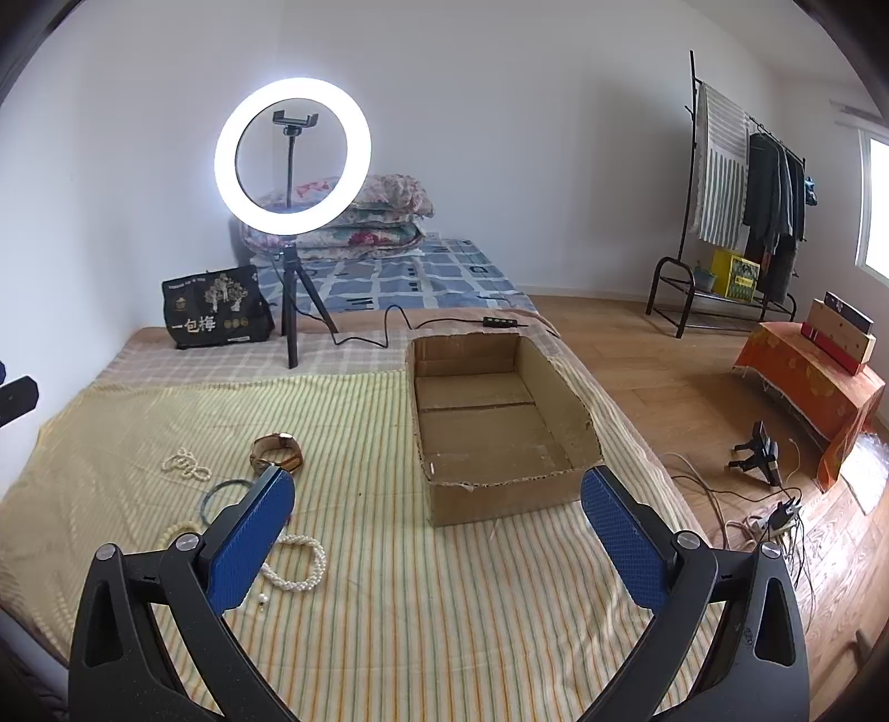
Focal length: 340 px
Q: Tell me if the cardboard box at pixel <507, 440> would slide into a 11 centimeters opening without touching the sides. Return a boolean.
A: False
